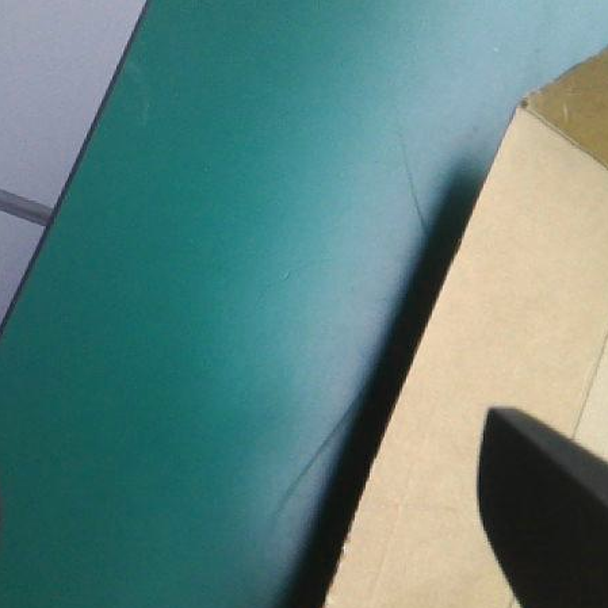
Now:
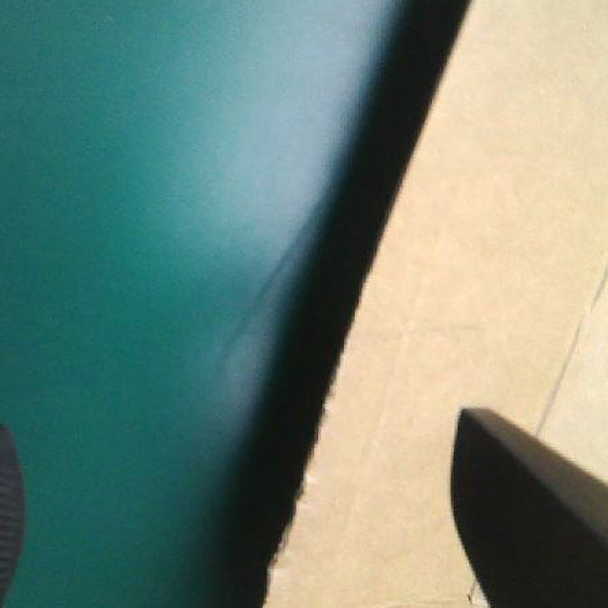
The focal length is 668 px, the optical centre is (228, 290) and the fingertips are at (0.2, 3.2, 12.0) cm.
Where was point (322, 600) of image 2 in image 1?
out of view
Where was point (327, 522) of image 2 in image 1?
out of view
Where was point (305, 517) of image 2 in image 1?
out of view
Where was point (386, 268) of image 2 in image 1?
[387, 456]
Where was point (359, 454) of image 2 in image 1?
[366, 590]
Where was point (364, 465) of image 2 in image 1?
[370, 599]
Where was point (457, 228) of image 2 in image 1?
[436, 435]
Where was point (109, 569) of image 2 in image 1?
out of view
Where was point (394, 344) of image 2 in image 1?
[393, 511]
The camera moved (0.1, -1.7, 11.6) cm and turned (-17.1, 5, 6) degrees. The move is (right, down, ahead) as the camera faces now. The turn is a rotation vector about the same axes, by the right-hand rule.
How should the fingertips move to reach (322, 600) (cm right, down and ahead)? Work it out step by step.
Same point in image 1: out of view, so can't triangulate
Estimated depth ≈ 21.4 cm
Right of the camera = (x - centre x) × depth / focal length = (322 - 228) × 21.4 / 668 = 3.0 cm
Down from the camera = (y - centre y) × depth / focal length = (600 - 290) × 21.4 / 668 = 9.9 cm
From the fingertips = (right, down, depth) - fingertips = (3.0, 9.9, 21.4) - (0.2, 3.2, 12.0) = (2.8, 6.7, 9.4) cm
Between the fingers? no
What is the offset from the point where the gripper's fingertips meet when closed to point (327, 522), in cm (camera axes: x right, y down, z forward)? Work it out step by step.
Same point in image 1: out of view, so can't triangulate
Estimated depth ≈ 20.7 cm
Right of the camera = (x - centre x) × depth / focal length = (327 - 228) × 20.7 / 668 = 3.1 cm
Down from the camera = (y - centre y) × depth / focal length = (522 - 290) × 20.7 / 668 = 7.2 cm
From the fingertips = (right, down, depth) - fingertips = (3.1, 7.2, 20.7) - (0.2, 3.2, 12.0) = (2.9, 4.0, 8.7) cm
Between the fingers? no
